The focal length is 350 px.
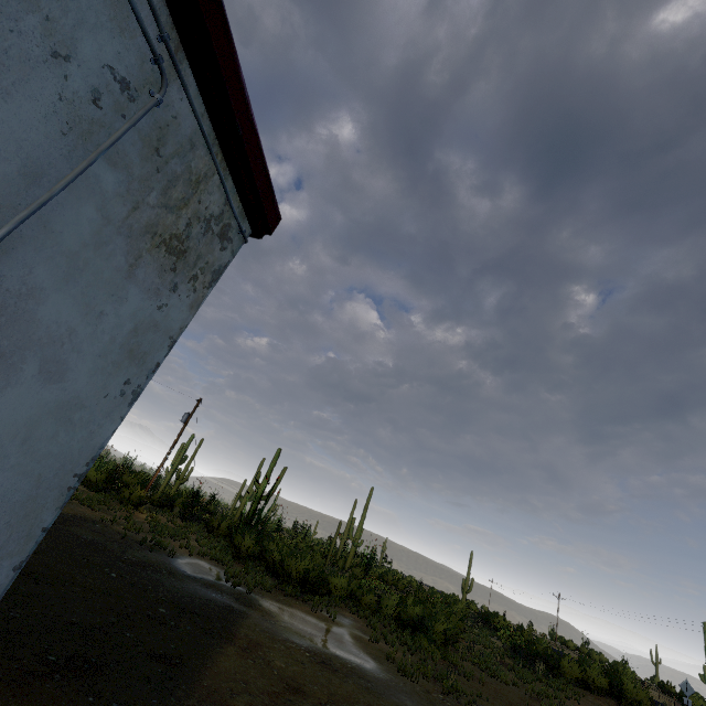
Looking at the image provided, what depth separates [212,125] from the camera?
71.5 inches

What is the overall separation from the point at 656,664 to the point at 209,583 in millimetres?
116717

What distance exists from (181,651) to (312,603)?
40.2ft

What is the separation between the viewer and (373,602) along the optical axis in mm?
20250

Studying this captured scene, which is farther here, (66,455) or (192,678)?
(192,678)

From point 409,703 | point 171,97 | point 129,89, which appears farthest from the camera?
point 409,703

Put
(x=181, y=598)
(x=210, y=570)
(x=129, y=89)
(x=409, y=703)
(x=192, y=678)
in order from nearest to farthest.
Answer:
(x=129, y=89), (x=192, y=678), (x=409, y=703), (x=181, y=598), (x=210, y=570)

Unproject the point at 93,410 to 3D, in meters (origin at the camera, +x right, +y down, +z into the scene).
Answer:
(-1.20, 0.27, 1.63)

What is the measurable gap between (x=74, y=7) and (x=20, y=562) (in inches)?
82.3

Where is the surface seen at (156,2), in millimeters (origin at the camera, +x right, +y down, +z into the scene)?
(-765, -1360, 1371)

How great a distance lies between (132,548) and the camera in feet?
43.5

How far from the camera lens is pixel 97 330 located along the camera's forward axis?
1.53 metres

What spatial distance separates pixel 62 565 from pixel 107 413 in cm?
1014

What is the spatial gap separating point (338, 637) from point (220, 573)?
5957 millimetres

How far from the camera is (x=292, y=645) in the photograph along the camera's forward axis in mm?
9531

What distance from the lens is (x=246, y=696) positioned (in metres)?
6.08

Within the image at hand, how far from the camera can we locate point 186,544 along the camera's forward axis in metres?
17.9

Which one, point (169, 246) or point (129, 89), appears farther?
point (169, 246)

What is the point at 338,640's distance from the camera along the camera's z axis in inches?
490

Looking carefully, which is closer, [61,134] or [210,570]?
[61,134]

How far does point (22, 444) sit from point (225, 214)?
1494mm

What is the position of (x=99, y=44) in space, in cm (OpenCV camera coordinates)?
(-88, -107, 123)

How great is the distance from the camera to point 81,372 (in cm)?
151
